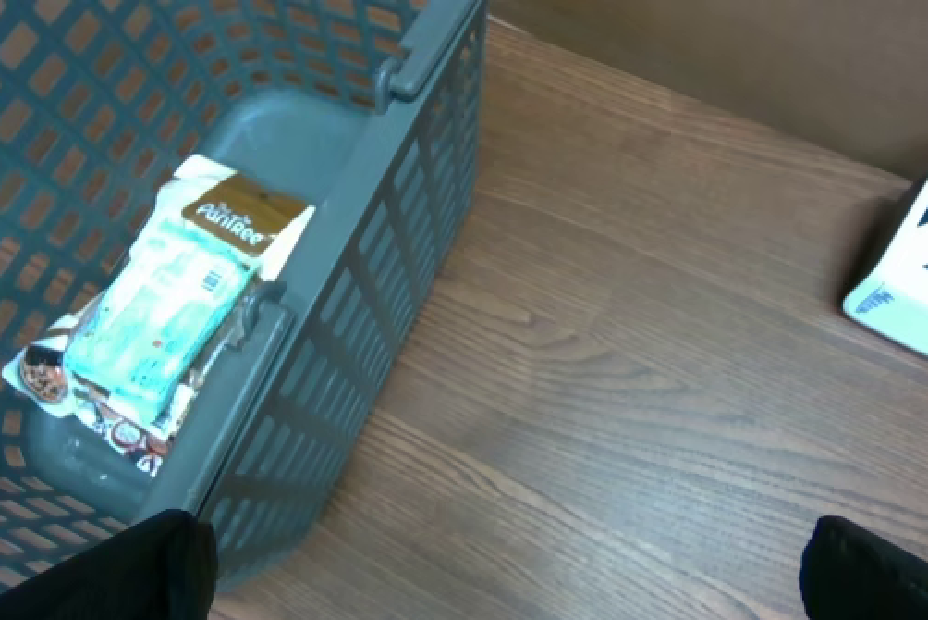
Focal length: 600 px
Lateral shift needed to align the end effector with the grey lattice basket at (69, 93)?
For the grey lattice basket: 27.4 cm to the left.
Based on the hand-eye camera, up or down to aim at the grey lattice basket?
Looks like up.
